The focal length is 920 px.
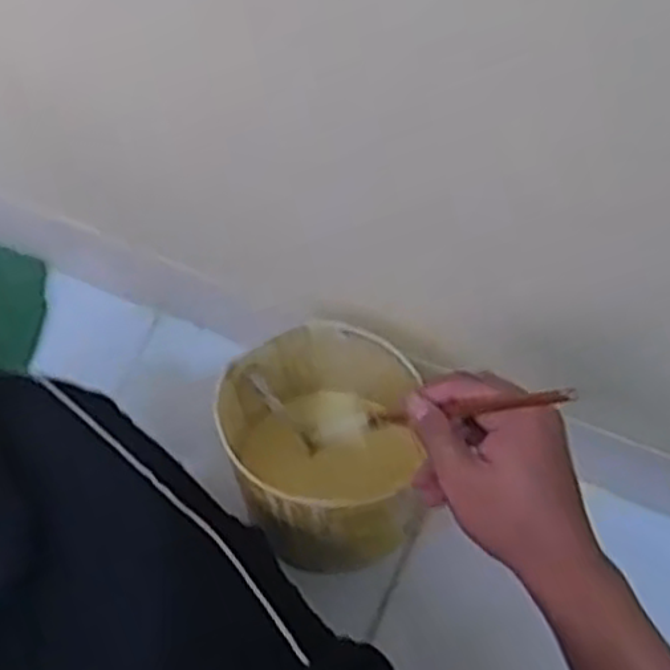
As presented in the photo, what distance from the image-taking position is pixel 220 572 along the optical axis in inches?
22.53

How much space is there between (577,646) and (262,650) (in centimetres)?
18.7

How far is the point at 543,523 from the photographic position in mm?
485

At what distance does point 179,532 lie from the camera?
23.28 inches

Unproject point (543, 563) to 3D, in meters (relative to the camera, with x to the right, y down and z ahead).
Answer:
(0.110, 0.122, 0.482)

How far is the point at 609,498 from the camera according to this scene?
29.27 inches

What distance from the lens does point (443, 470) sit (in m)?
0.502

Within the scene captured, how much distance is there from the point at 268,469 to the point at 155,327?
21.5cm

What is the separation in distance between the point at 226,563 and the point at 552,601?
21.0 cm

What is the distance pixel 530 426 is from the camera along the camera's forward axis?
0.491 metres

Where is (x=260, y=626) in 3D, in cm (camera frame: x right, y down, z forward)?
(-4.6, 18.3, 55.5)

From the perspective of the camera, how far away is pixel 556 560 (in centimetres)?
48.2

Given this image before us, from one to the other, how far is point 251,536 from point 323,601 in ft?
0.381

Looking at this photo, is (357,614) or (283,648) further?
(357,614)

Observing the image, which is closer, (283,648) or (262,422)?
(283,648)

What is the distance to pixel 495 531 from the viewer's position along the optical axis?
49.0cm

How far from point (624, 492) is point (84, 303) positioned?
1.690ft

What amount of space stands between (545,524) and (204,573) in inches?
8.61

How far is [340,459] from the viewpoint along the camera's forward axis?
29.24 inches

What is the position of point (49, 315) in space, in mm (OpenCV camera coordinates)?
(-272, -17, 865)
